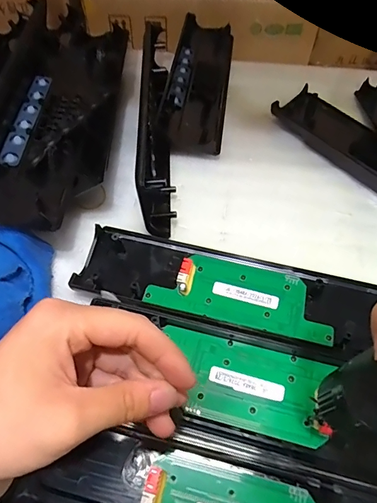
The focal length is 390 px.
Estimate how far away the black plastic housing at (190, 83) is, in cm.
45.4
